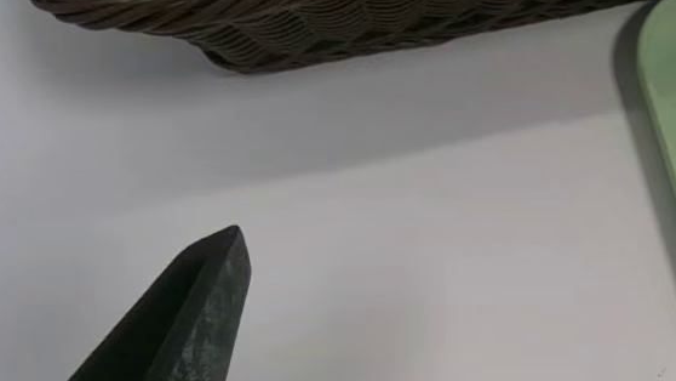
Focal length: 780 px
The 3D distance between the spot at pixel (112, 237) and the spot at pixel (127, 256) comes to 0.4in.
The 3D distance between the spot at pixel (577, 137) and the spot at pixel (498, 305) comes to 3.1in.
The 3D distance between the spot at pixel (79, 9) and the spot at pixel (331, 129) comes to 4.5in.
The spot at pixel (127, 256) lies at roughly 13.0in from the camera.
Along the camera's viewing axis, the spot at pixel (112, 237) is 13.2in out.
